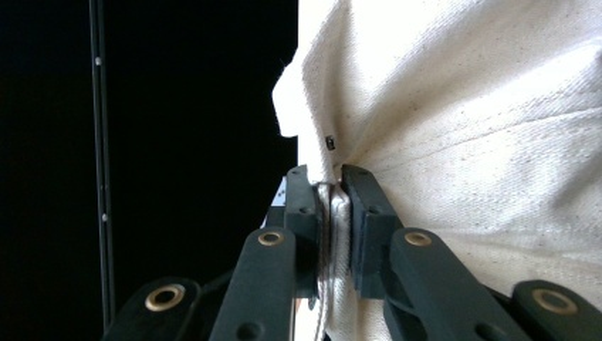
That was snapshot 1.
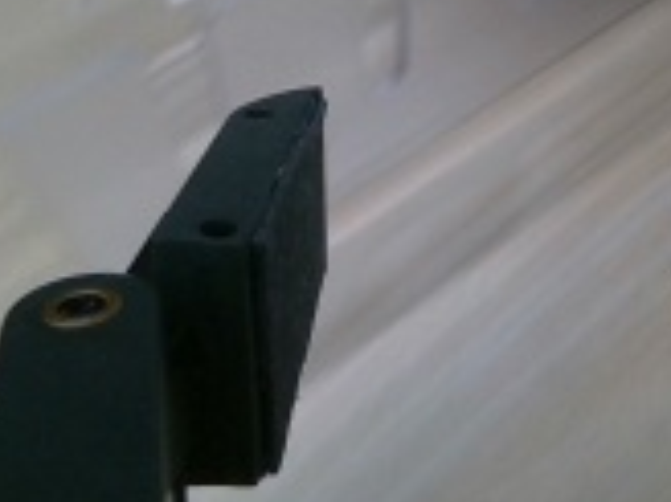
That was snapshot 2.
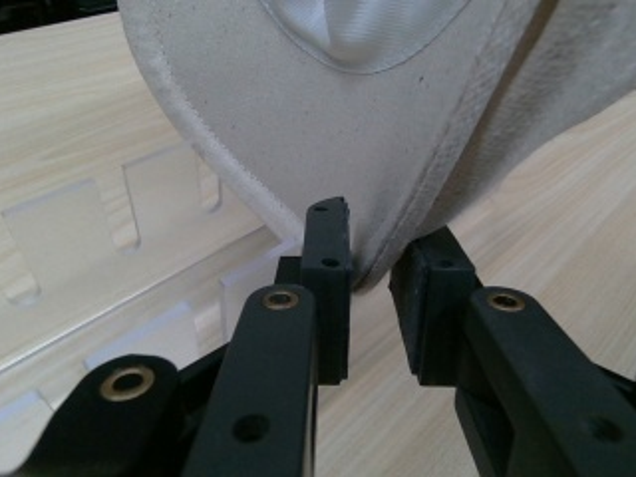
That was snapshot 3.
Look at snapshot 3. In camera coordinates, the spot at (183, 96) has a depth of 16 centimetres.
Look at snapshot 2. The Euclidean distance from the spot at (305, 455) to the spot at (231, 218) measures 10 centimetres.
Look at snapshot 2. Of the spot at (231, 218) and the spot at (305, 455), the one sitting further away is the spot at (305, 455).
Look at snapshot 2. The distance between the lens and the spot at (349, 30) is 16 centimetres.
